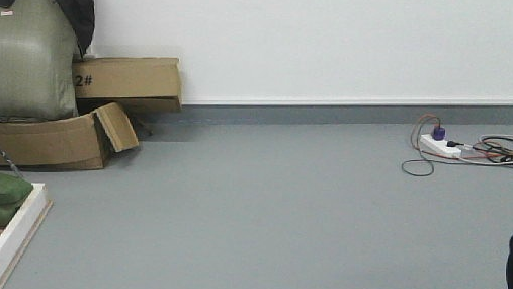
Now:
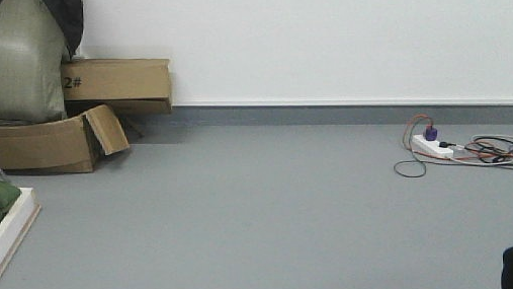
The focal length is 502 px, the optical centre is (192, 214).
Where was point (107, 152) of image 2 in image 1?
[117, 149]
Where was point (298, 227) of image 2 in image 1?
[306, 224]
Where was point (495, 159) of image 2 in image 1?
[502, 159]
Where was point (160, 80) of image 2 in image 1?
[170, 79]
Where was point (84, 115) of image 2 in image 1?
[95, 112]
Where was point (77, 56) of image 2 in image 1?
[88, 54]
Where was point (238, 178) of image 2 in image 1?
[246, 176]
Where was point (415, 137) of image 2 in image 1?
[423, 136]
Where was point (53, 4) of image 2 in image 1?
[65, 3]
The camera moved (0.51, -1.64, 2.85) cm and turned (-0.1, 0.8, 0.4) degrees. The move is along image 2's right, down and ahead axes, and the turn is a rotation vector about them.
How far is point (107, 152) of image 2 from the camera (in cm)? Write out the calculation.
In image 1: (117, 149)
Lens distortion: small
Corrected for the turn = (117, 149) rotated by (0.1, -0.8, -0.4) degrees = (109, 149)
Disparity in y = 149 - 152 = -3 px, too small to triangulate
Depth ≈ 214.9 cm
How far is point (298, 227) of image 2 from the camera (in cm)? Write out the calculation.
In image 1: (306, 224)
Lens distortion: small
Corrected for the turn = (306, 224) rotated by (0.1, -0.8, -0.4) degrees = (299, 222)
Disparity in y = 222 - 227 = -5 px, too small to triangulate
Depth ≈ 180.7 cm
